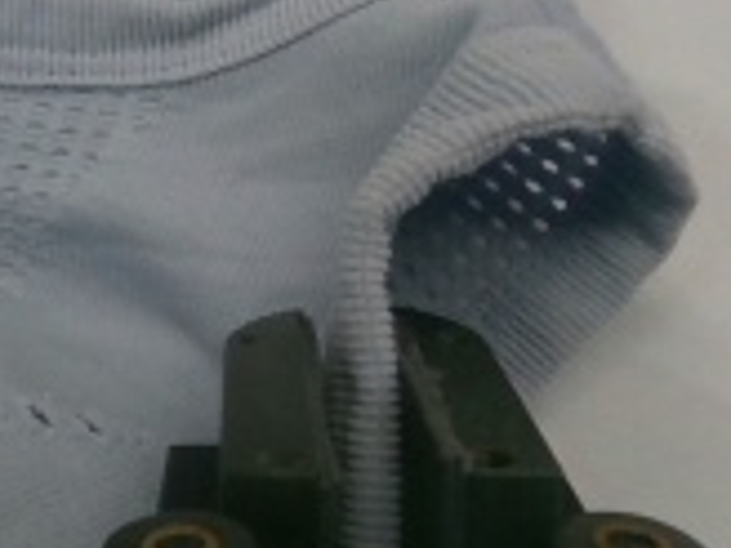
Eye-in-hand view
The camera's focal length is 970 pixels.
Question: Can you tell me which is farther away, point column 412, row 340 or point column 6, row 100?
Answer: Point column 6, row 100

Question: Can you tell me which is farther away, point column 349, row 385 or point column 28, row 314?
Answer: Point column 28, row 314

Question: Can you tell me which is farther away, point column 225, row 514 or point column 28, row 478?
Answer: Point column 28, row 478

Question: Would you say point column 300, row 233 sits under 50 mm away from the camera?
Answer: No

Question: What distance is there between point column 412, row 340 and point column 6, row 100?
Answer: About 67 mm

Question: Estimate the real-world distance between point column 300, row 233 and point column 28, row 314.
Answer: About 37 mm

Question: In the actual world, point column 349, row 385 is how far from point column 225, row 514?
Answer: About 22 mm

